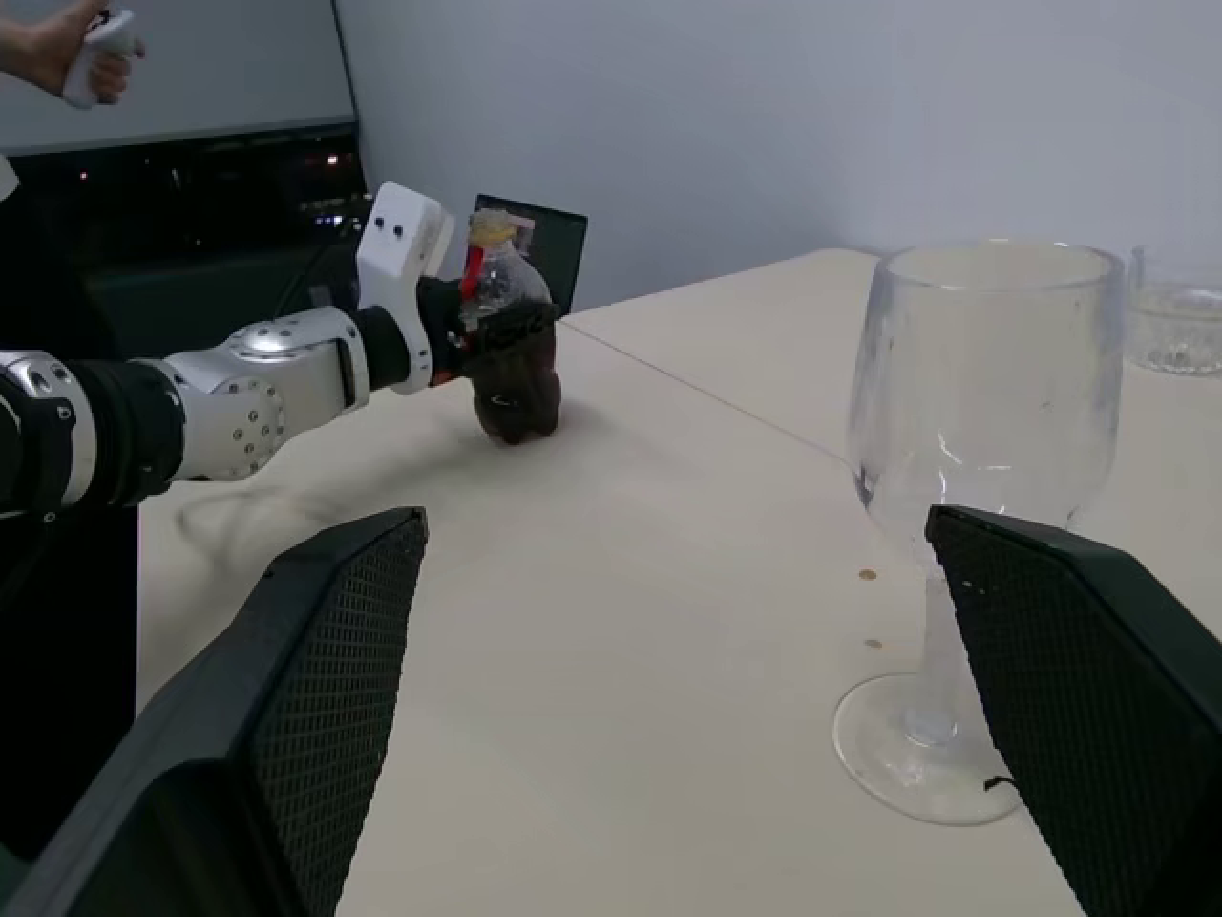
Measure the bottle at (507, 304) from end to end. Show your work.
Physical size ~ 14.9 cm
Edge pixels: (501, 211), (518, 442)
Size in pixels = sqrt((518 - 501)**2 + (442 - 211)**2) = 232 px
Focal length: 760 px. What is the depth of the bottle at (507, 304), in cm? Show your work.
Distance from the camera = focal length * physical size / size in pixels = 760 * 14.9 / 232 = 48.8 cm
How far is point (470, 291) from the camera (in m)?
0.462
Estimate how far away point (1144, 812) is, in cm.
6.3
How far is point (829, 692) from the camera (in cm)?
30.6
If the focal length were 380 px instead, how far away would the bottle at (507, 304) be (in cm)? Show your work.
Distance from the camera = focal length * physical size / size in pixels = 380 * 14.9 / 232 = 24.4 cm
